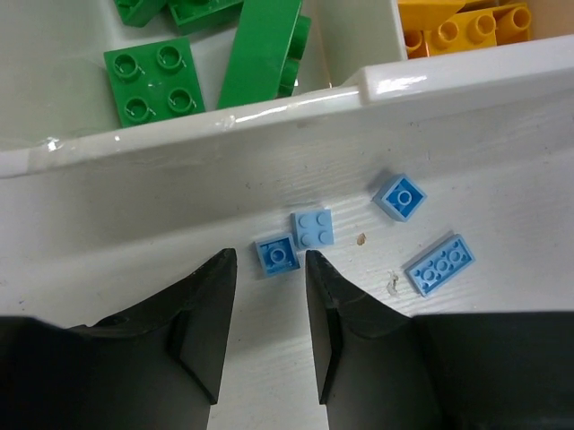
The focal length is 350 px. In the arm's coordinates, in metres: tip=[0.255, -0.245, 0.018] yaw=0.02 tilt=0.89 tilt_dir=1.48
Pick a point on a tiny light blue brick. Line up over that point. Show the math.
Tiny light blue brick: at (275, 251)
Where the gripper would land: (274, 257)
Offset right in the picture ≈ 0.000 m
Offset up in the picture ≈ 0.002 m
Picture right, in the arm's axes = (cos(yaw), sin(yaw)) = (cos(0.02), sin(0.02)) = (1.000, 0.020)
Picture up, in the arm's axes = (-sin(yaw), cos(yaw)) = (-0.020, 1.000)
Move = offset right × picture right + offset up × picture up = 0.000 × (1.000, 0.020) + 0.002 × (-0.020, 1.000) = (0.000, 0.002) m
New position = tip + move = (0.255, -0.245) + (0.000, 0.002) = (0.255, -0.243) m
Length of the move = √(0.000² + 0.002²) = 0.002 m
Lined up to begin with (within 0.02 m)? 0.002 < 0.02, so yes
